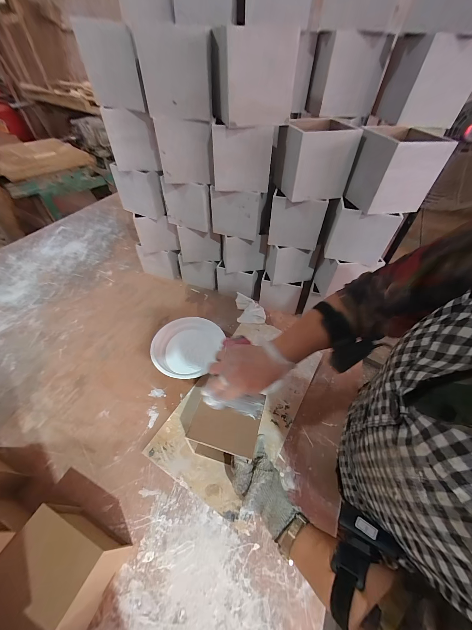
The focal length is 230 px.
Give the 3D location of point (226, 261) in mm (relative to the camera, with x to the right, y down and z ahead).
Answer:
(-24, -139, 627)

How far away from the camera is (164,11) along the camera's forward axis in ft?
1.692

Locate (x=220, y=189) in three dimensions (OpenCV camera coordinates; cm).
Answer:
(-3.3, -26.5, 50.8)

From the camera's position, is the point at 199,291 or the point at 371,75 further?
the point at 199,291

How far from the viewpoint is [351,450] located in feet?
1.072

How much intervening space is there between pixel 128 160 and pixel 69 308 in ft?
1.441

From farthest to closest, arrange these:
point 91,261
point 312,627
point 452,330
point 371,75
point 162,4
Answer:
point 91,261 → point 162,4 → point 371,75 → point 312,627 → point 452,330

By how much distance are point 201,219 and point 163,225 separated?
137mm

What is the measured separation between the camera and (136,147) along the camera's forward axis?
54.3cm

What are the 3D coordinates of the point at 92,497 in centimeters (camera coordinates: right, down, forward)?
(-25.4, 32.5, 40.4)

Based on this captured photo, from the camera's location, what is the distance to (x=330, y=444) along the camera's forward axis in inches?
18.30

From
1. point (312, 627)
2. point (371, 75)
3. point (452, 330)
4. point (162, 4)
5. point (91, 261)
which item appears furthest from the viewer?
point (91, 261)

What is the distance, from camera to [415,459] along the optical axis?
7.24 inches

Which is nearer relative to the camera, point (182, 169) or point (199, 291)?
point (182, 169)

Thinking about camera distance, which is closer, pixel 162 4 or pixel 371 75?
pixel 371 75

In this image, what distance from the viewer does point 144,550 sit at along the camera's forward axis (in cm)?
35.9

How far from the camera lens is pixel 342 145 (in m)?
0.414

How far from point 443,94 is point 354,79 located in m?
0.155

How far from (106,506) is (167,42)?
76.8cm

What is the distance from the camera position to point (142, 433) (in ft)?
1.558

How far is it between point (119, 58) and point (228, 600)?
3.066 ft

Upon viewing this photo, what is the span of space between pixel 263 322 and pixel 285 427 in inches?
11.06

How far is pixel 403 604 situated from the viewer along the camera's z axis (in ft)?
0.712
